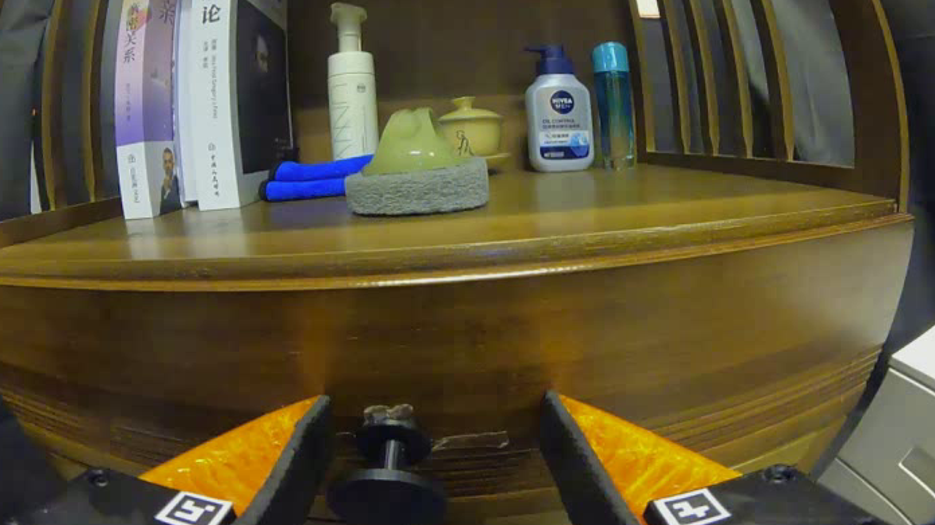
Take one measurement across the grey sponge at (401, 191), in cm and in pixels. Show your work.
Actual size: about 6.8 cm
Edges: (347, 199), (486, 181)
Size in pixels = sqrt((486 - 347)^2 + (199 - 181)^2) = 140 px
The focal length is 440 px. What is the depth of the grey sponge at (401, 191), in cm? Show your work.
Depth = focal length * actual size / size in pixels = 440 * 6.8 / 140 = 21.4 cm
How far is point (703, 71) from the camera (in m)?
0.318
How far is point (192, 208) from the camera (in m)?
0.301
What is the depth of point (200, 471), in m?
0.084
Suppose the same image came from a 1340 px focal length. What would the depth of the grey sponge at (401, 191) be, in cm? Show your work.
Depth = focal length * actual size / size in pixels = 1340 * 6.8 / 140 = 65.1 cm
